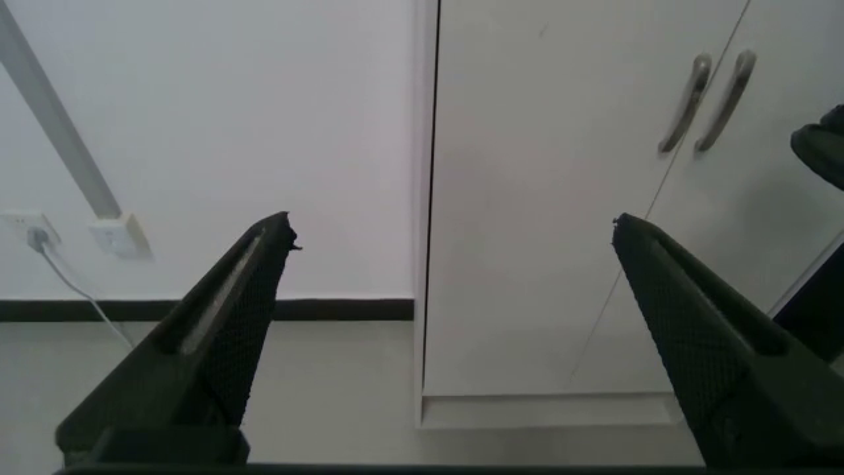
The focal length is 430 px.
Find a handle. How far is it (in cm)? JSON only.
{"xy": [702, 65], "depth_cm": 33.5}
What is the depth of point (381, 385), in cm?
79.6
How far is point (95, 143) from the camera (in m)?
0.628
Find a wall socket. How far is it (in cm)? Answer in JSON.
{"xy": [21, 219], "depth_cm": 70.5}
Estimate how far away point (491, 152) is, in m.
0.380
